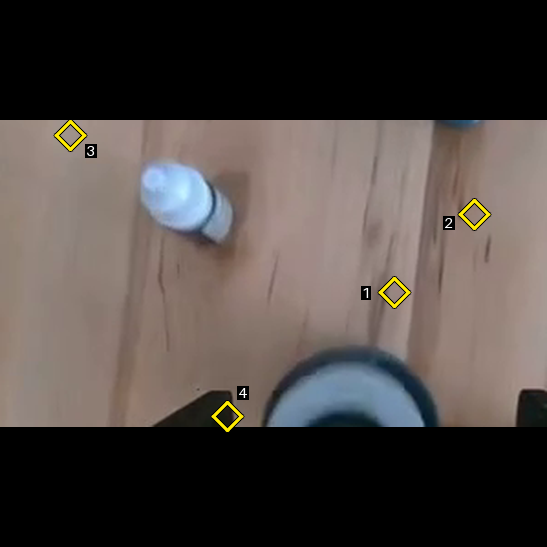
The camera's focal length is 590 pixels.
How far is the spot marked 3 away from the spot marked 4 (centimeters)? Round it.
Approximately 14 cm
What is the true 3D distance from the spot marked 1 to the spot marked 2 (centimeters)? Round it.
Approximately 4 cm
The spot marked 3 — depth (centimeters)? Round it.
Approximately 21 cm
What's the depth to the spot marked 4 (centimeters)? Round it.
Approximately 10 cm
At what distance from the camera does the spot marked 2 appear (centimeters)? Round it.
Approximately 19 cm
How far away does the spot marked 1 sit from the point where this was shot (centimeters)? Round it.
Approximately 19 cm
